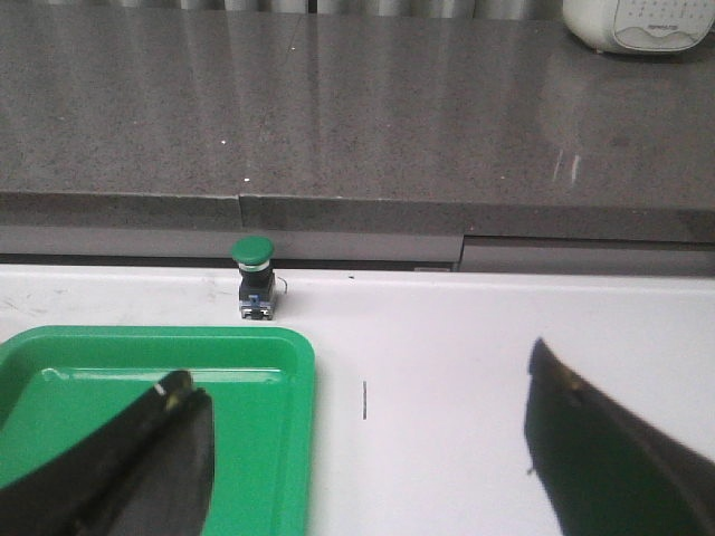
From the lens, the surface at (450, 265) is about 60 centimeters away.
From the lens, the surface at (439, 268) is about 60 centimeters away.
Straight-line distance, the surface at (472, 355) to the surface at (439, 268): 13 centimeters.
In the real scene, the surface at (450, 265) and the surface at (117, 485) are separated by 54 centimeters, point to point.
Relative to the camera, the surface at (663, 211) sits at a depth of 53 centimeters.
The distance separating the surface at (698, 99) and the surface at (663, 211) is roughly 32 centimeters.
Weighing the surface at (117, 485) against the surface at (516, 335) for camera distance, the nearer is the surface at (117, 485).
Along the camera's viewing axis, the surface at (472, 355) is 50 centimeters out.
